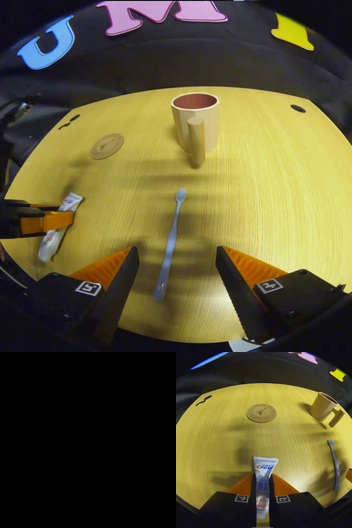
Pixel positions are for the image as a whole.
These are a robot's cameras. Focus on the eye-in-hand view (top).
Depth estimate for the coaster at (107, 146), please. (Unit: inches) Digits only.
14.5

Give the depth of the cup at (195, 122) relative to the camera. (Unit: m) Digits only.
0.206

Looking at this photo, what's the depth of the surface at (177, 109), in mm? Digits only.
230

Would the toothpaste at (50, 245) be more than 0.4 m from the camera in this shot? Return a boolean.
false

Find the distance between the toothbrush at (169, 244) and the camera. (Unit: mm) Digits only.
200

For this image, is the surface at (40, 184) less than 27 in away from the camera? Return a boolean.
true

